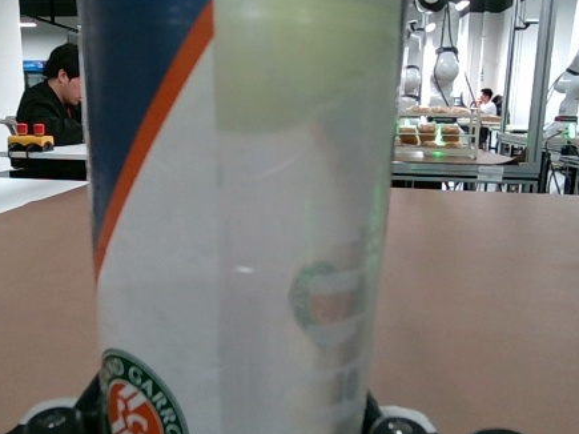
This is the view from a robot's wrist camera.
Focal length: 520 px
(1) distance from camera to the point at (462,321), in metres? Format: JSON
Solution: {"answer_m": 0.455}
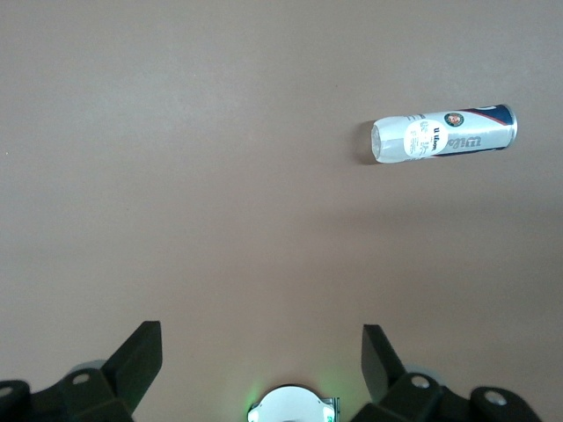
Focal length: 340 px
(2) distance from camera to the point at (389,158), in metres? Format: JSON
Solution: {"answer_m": 0.555}
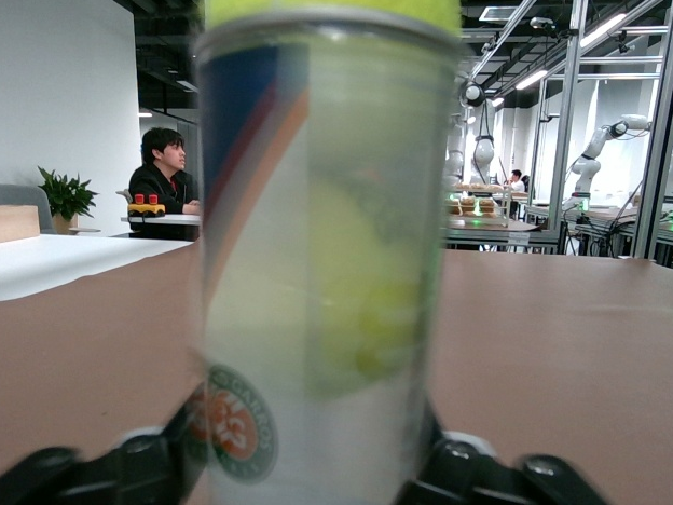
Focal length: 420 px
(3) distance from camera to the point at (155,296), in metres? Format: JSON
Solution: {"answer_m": 0.638}
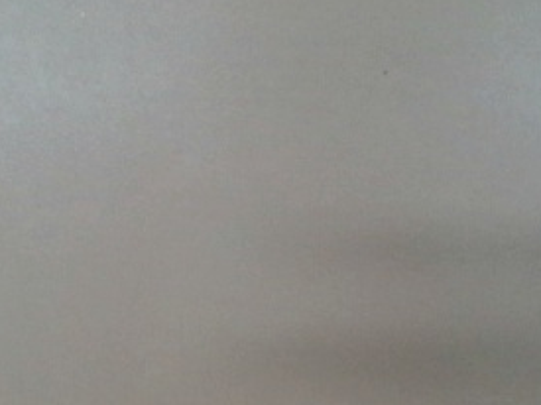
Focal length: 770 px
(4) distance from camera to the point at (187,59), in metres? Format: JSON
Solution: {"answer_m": 0.614}
